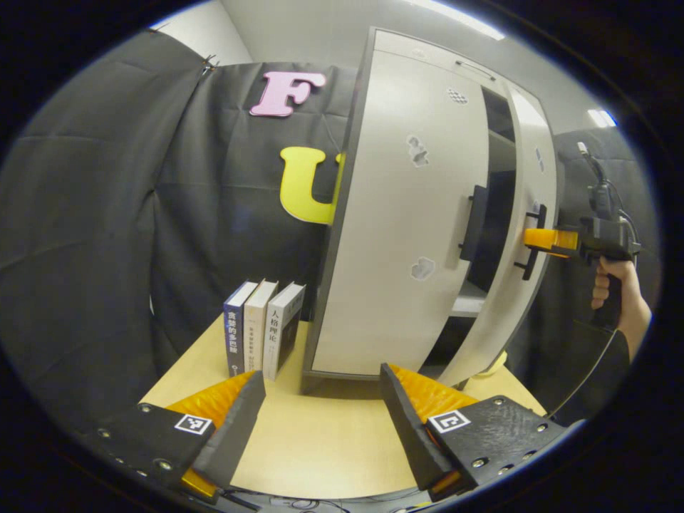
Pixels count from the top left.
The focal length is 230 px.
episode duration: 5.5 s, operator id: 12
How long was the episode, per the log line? 5.5 s
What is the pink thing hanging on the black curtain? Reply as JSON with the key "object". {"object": "letter F"}
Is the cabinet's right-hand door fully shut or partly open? The right-hand door is partly open.
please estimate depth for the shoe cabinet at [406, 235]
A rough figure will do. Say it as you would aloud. forty centimetres
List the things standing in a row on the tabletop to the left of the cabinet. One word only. Books
